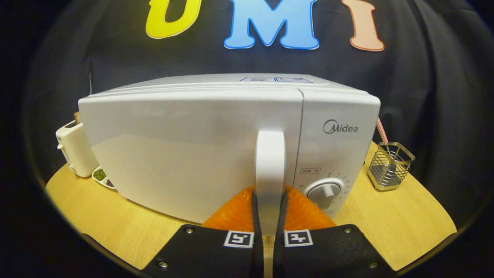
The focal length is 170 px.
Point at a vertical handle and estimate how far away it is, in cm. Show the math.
Pixel: (269, 147)
Endpoints: (256, 182), (284, 183)
Size in the image = sqrt((284 - 256)^2 + (183 - 182)^2) = 28 px
Physical size ≈ 1.9 cm
Distance = focal length * physical size / size in the image = 170 * 1.9 / 28 = 11.5 cm
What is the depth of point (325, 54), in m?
0.525
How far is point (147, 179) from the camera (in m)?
0.151
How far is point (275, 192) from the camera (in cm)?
11.1
